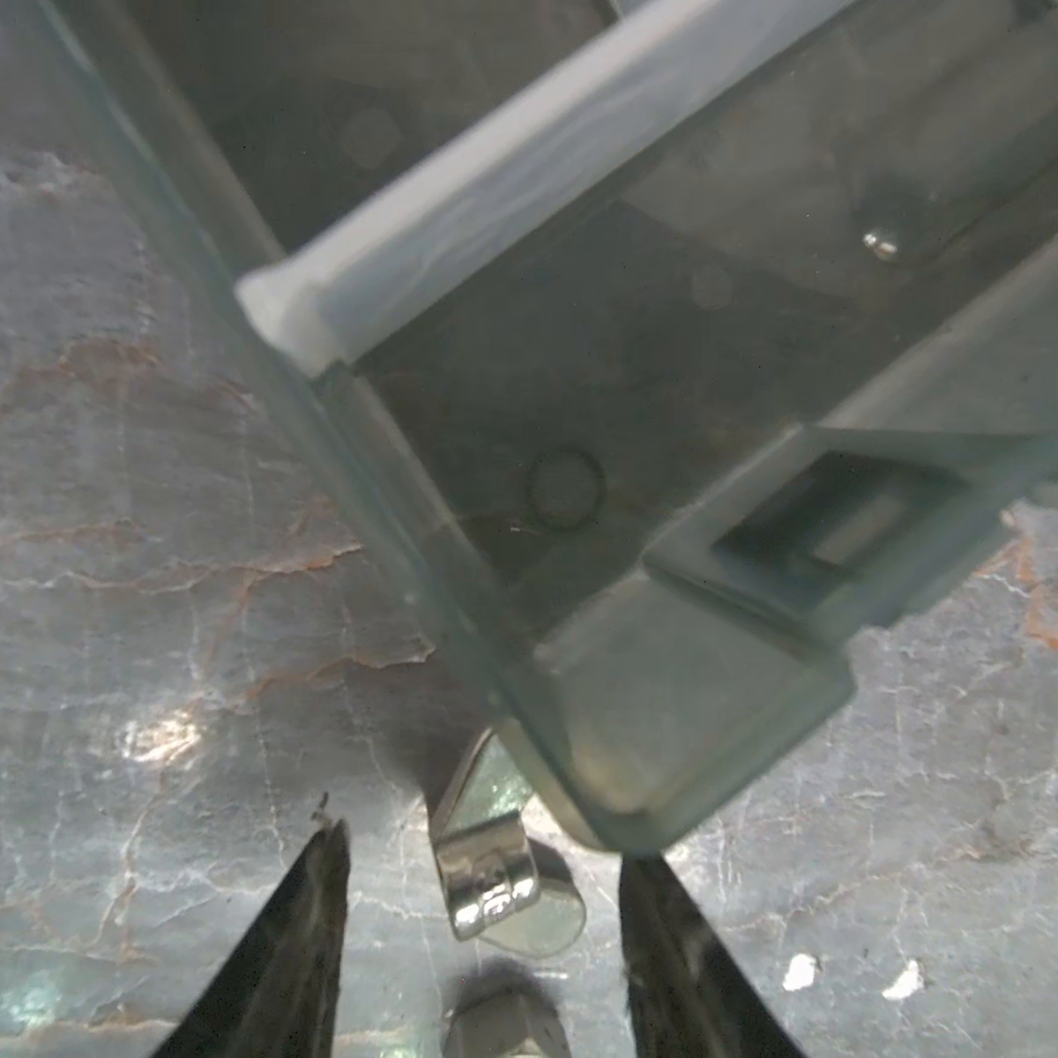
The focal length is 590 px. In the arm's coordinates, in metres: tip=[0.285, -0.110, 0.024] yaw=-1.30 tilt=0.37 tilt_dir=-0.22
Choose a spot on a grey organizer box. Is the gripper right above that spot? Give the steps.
Grey organizer box: at (678, 295)
Going straight down, the gripper lands at: (464, 812)
Error right in the picture ≈ 0.042 m
Error up in the picture ≈ 0.087 m
Picture right, in the arm's axes = (cos(yaw), sin(yaw)) = (cos(-1.30), sin(-1.30)) = (0.267, -0.964)
Picture up, in the arm's axes = (-sin(yaw), cos(yaw)) = (0.964, 0.267)
Move = error right × picture right + error up × picture up = 0.042 × (0.267, -0.964) + 0.087 × (0.964, 0.267) = (0.095, -0.017) m
Goal = tip + move = (0.285, -0.110) + (0.095, -0.017) = (0.380, -0.127) m
Distance to move = √(0.095² + (-0.017)²) = 0.097 m
Lined up (within 0.02 m)? 0.097 ≥ 0.02, so no
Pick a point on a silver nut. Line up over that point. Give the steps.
Silver nut: at (507, 1019)
Going straight down, the gripper lands at: (464, 812)
Error right in the picture ≈ 0.009 m
Error up in the picture ≈ -0.046 m
Picture right, in the arm's axes = (cos(yaw), sin(yaw)) = (cos(-1.30), sin(-1.30)) = (0.267, -0.964)
Picture up, in the arm's axes = (-sin(yaw), cos(yaw)) = (0.964, 0.267)
Move = error right × picture right + error up × picture up = 0.009 × (0.267, -0.964) + (-0.046) × (0.964, 0.267) = (-0.042, -0.021) m
Goal = tip + move = (0.285, -0.110) + (-0.042, -0.021) = (0.243, -0.131) m
Distance to move = √((-0.042)² + (-0.021)²) = 0.047 m
Lined up before moving (within 0.02 m)? 0.047 ≥ 0.02, so no
